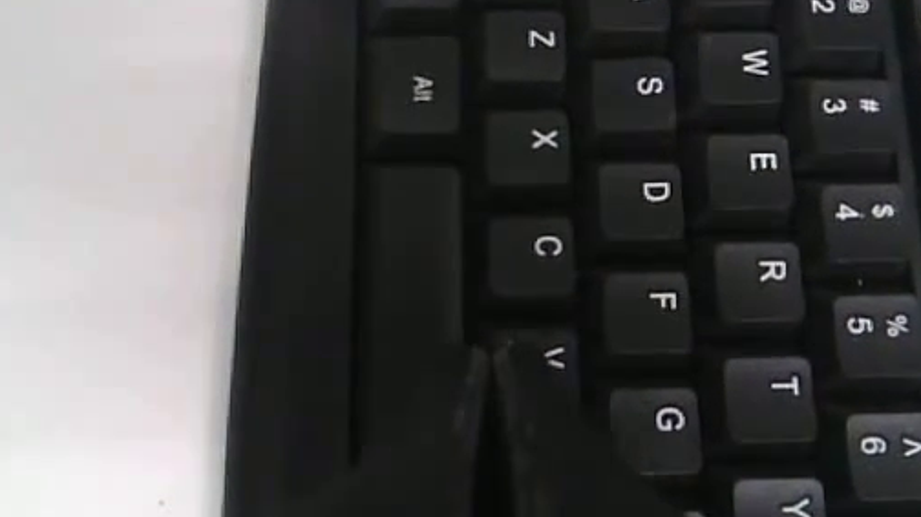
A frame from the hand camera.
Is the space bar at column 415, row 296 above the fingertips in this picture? yes
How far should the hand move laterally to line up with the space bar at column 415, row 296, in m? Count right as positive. -0.011
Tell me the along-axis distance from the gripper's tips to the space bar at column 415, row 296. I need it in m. 0.034
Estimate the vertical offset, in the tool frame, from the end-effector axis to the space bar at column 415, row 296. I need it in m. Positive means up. +0.007
